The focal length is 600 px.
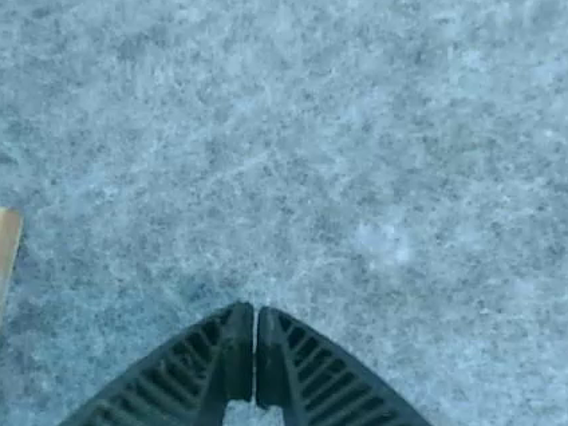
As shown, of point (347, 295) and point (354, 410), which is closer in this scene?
point (354, 410)

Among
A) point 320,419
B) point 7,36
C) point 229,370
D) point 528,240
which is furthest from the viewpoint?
point 7,36

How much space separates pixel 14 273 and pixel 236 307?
0.204 ft

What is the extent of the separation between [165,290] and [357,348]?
1.84 inches

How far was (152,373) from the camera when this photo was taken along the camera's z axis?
4.11 inches

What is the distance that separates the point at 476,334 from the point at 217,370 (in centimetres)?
6.0

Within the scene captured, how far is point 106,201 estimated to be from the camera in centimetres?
14.9

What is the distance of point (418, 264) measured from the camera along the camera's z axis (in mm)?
137

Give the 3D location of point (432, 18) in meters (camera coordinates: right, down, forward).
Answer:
(0.036, -0.047, 0.146)

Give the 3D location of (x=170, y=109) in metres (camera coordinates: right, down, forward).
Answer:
(-0.028, -0.026, 0.151)

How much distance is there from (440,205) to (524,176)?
20 mm

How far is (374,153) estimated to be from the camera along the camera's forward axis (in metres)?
0.142

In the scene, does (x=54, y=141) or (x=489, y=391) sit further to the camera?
(x=54, y=141)

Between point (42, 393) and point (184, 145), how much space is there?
0.067 meters

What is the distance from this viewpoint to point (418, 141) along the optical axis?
0.463ft

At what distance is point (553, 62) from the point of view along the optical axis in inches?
5.50

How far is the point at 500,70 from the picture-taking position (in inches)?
5.56

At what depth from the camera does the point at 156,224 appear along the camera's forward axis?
14.6cm

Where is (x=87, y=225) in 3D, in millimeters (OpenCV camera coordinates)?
(-48, 3, 149)

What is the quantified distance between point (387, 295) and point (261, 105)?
55 mm

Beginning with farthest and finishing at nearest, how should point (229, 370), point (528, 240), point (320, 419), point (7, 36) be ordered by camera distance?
point (7, 36) → point (528, 240) → point (229, 370) → point (320, 419)

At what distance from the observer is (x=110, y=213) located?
14.9cm
